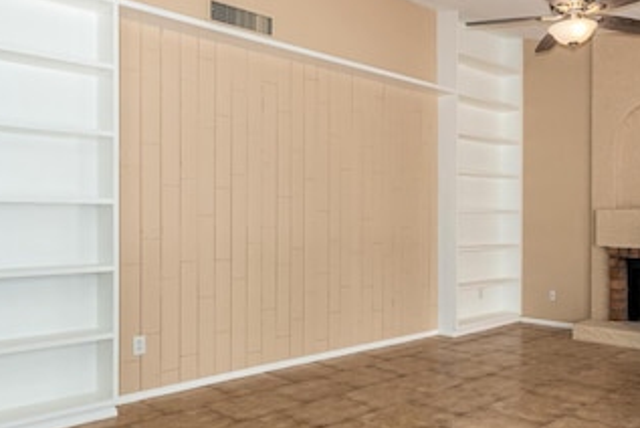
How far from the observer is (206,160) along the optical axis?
4651 mm

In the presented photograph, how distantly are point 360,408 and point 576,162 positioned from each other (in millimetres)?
3913

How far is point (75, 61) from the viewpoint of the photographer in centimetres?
384

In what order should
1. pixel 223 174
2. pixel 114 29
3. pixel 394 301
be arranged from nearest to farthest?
pixel 114 29, pixel 223 174, pixel 394 301

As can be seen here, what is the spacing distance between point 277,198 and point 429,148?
1.84m

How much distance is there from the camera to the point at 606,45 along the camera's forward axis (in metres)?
6.07

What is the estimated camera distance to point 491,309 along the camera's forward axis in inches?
270

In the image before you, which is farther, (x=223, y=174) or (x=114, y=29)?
(x=223, y=174)

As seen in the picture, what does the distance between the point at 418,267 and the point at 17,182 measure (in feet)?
11.3

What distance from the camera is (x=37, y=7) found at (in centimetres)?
396

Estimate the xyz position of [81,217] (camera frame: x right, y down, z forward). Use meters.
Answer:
(-1.37, 0.02, 4.11)

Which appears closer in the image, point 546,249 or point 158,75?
point 158,75

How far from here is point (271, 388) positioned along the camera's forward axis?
453cm

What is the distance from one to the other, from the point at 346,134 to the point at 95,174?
6.87 feet

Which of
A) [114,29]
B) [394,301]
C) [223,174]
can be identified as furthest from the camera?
[394,301]

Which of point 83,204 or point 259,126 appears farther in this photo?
point 259,126

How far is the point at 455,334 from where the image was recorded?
6.13 metres

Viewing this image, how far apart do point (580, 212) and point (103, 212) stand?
464cm

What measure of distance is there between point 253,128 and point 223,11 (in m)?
0.83

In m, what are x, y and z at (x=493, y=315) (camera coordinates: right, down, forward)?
(1.87, 1.10, 6.64)

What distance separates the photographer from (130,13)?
4241 mm

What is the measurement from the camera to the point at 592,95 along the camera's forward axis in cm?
623

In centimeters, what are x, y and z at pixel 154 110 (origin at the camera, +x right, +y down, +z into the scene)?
(-103, -67, 442)
